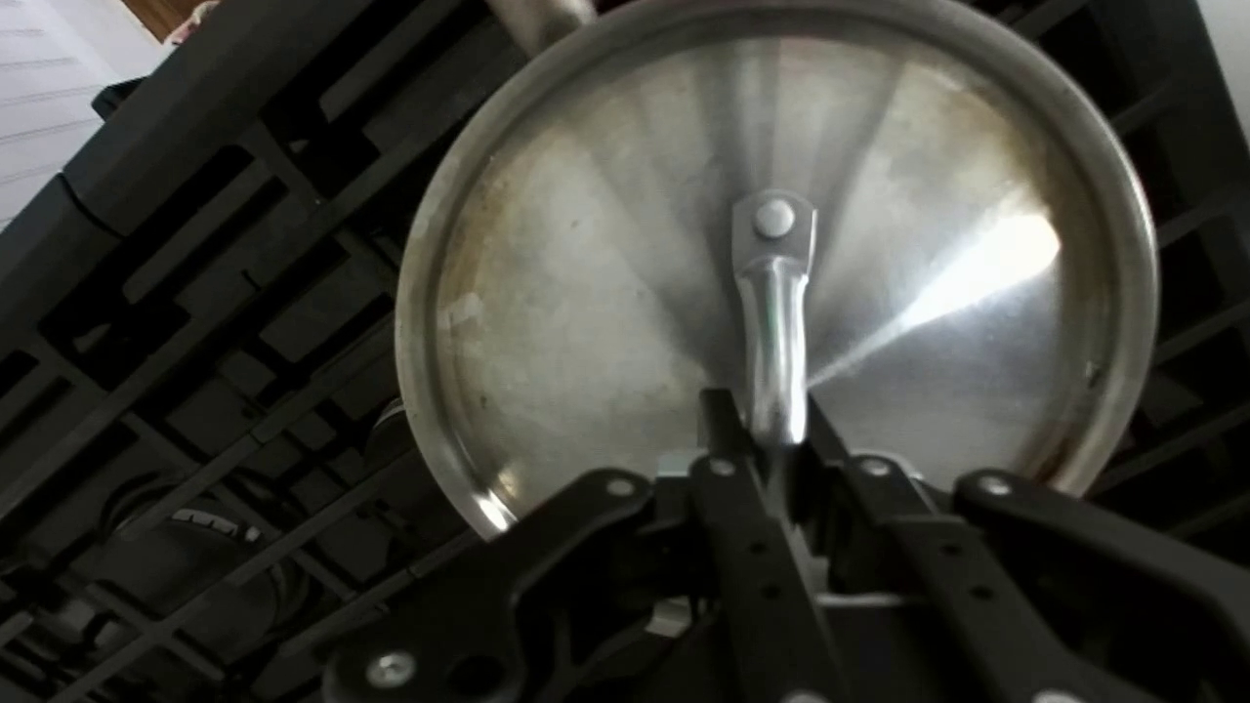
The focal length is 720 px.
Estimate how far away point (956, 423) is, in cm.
18.3
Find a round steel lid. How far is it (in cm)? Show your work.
Location: (879, 105)
Opposite edges: (401, 278), (1150, 226)
Size in the image = sqrt((1150 - 401)^2 + (278 - 226)^2) = 751 px
Physical size: about 18.5 cm
Depth = focal length * physical size / size in the image = 720 * 18.5 / 751 = 17.7 cm
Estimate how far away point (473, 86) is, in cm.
26.5
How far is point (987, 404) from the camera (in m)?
0.183
